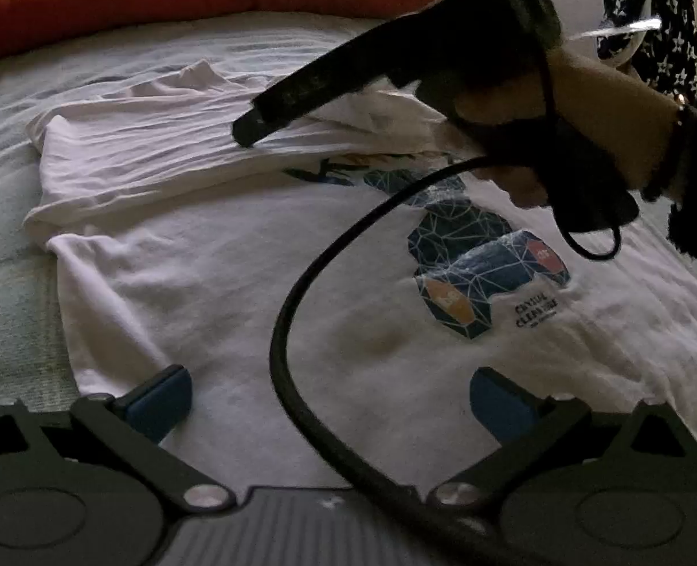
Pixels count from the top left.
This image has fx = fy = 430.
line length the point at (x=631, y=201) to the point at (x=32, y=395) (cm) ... 27.3
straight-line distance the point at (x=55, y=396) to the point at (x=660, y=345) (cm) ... 29.8
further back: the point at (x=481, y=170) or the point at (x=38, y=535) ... point at (x=481, y=170)
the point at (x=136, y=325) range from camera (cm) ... 14.5
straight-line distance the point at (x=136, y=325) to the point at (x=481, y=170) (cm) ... 17.3
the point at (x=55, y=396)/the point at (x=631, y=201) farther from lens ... point at (x=631, y=201)
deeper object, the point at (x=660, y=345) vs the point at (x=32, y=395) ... point at (x=660, y=345)
